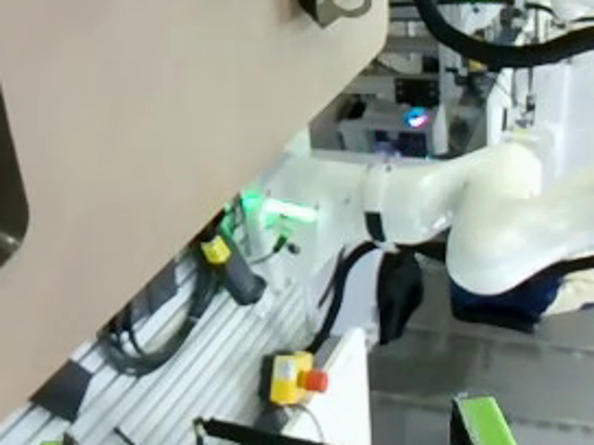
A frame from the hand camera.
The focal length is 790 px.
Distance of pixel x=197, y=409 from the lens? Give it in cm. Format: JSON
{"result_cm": 115.0}
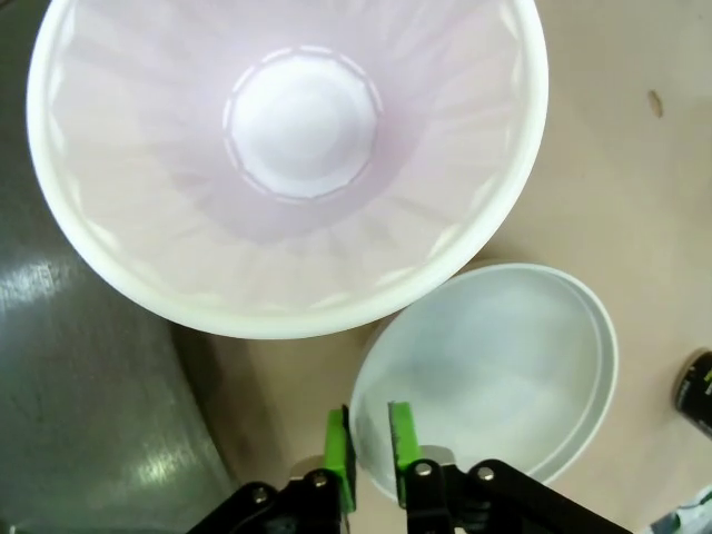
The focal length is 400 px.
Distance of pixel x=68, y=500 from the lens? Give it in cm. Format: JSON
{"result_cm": 19.1}
